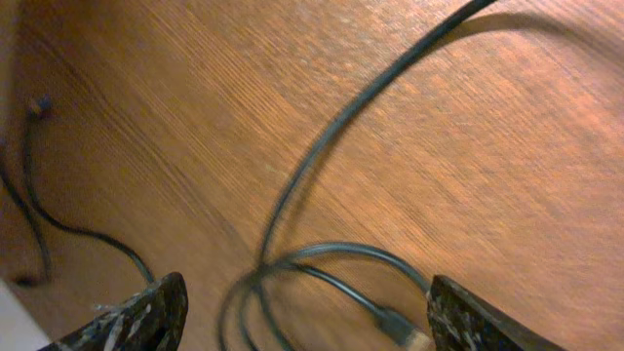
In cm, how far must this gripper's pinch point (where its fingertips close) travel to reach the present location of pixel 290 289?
14.0

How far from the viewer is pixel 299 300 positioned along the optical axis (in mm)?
225

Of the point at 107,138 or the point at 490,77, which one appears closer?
the point at 490,77

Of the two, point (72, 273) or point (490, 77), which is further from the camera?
point (72, 273)

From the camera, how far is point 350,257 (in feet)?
0.647

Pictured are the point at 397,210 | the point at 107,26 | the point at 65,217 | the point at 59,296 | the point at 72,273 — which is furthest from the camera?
the point at 59,296

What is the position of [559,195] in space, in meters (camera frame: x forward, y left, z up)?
(0.141, -0.113, -0.009)

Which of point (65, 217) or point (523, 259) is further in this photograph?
point (65, 217)

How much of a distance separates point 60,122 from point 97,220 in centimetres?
10.0

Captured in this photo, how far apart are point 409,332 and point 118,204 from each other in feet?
0.871

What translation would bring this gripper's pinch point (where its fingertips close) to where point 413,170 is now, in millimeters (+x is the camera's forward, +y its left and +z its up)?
(71, -55, 37)

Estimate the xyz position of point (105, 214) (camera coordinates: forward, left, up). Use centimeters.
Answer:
(30.4, 19.7, -3.9)

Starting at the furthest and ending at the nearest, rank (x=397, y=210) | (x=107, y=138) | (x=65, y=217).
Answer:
(x=65, y=217) → (x=107, y=138) → (x=397, y=210)

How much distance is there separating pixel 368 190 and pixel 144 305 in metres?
0.131

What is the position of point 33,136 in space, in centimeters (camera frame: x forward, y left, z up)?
(32.3, 28.4, 3.9)

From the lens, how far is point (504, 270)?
0.160 metres

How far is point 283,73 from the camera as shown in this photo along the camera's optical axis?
183mm

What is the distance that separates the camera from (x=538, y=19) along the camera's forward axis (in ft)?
0.421

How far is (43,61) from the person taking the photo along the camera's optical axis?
0.921 ft

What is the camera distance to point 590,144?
0.132 meters

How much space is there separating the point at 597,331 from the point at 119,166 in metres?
0.336

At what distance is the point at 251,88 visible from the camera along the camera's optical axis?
195mm

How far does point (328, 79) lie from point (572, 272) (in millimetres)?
152

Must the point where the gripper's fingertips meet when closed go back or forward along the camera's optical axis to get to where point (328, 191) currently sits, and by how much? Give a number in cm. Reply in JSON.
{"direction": "forward", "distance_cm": 9.7}

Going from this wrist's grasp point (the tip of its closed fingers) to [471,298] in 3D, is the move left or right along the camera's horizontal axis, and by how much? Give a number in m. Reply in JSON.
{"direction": "right", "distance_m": 0.039}

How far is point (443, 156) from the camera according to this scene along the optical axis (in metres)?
0.158

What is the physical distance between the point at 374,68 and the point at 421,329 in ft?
0.503
